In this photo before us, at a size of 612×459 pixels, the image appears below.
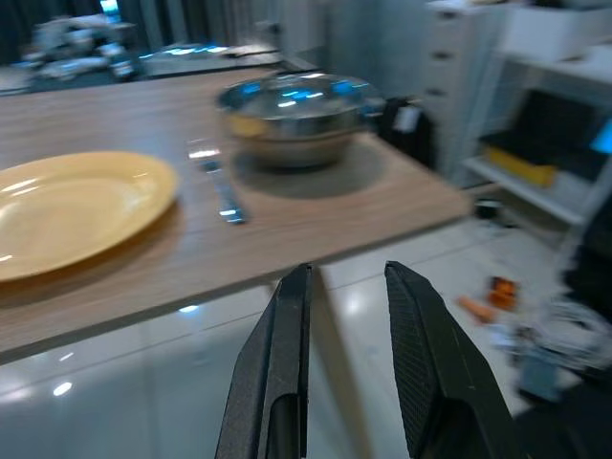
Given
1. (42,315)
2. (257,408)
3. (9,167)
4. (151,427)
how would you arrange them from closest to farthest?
1. (257,408)
2. (42,315)
3. (9,167)
4. (151,427)

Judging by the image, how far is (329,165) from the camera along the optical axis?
16.38 inches

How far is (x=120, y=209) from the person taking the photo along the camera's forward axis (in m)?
0.33

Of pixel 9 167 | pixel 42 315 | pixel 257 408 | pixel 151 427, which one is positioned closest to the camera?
pixel 257 408

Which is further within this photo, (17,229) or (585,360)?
(585,360)

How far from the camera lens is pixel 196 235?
31.9 centimetres

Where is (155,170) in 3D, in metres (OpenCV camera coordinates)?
(-0.153, -0.052, 0.384)

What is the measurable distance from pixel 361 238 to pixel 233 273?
0.11m

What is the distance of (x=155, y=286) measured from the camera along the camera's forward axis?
0.27m

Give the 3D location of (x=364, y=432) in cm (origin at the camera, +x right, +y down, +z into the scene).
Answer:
(9.1, 34.9, 64.5)

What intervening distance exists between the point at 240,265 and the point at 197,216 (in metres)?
0.08

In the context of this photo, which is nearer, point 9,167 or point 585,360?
point 9,167

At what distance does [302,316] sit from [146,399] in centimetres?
99.8

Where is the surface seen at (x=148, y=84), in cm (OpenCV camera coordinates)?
(-30.6, -26.3, 73.3)

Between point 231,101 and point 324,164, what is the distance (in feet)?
0.39

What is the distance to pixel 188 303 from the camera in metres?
0.27

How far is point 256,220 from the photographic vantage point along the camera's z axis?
338 millimetres

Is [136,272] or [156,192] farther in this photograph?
[156,192]

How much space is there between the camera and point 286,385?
0.218 ft

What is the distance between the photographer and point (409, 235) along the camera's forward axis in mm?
332

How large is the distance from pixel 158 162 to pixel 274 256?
0.596 ft

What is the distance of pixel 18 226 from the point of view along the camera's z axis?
0.31 metres

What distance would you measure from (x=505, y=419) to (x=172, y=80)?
81.2 centimetres
